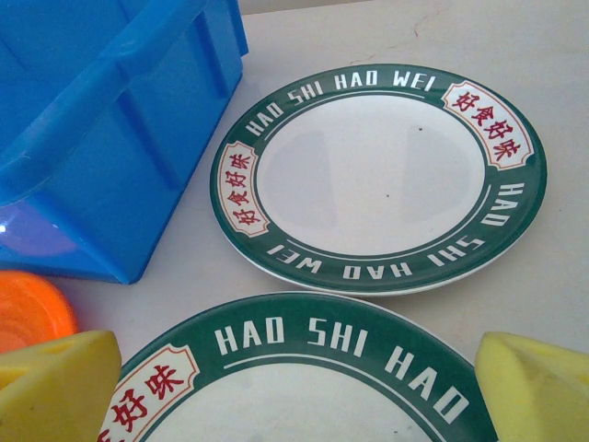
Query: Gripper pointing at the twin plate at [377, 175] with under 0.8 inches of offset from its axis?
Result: No.
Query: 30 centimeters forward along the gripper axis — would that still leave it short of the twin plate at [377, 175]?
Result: No.
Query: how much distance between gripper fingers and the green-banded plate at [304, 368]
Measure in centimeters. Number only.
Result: 6.3
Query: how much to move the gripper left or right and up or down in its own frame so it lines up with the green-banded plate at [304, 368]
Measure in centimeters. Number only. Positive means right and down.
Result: [0.3, 5.0]
